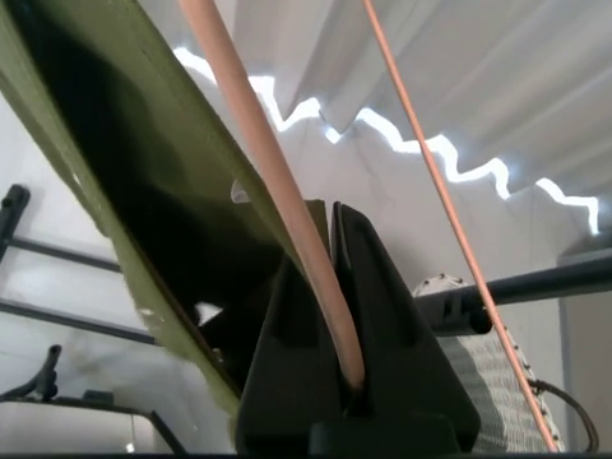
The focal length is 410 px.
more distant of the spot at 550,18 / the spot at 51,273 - The spot at 51,273.
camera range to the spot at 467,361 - 86 centimetres.
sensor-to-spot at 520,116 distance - 107 centimetres.
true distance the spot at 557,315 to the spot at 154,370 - 121 centimetres.
